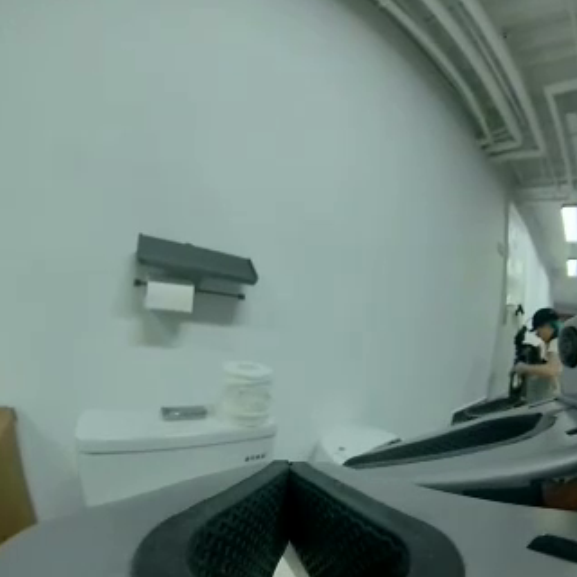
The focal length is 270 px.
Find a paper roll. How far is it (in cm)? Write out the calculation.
Location: (174, 298)
Edges: (145, 295), (193, 299)
Size in pixels = √((193 − 145)² + (299 − 295)²) = 48 px
True size ≈ 10.8 cm
Distance from the camera = focal length × true size / size in pixels = 270 × 10.8 / 48 = 60.8 cm
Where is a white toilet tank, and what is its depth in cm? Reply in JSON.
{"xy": [128, 455], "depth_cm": 37.1}
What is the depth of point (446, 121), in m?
1.359
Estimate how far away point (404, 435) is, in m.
1.350
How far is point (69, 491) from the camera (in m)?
0.539
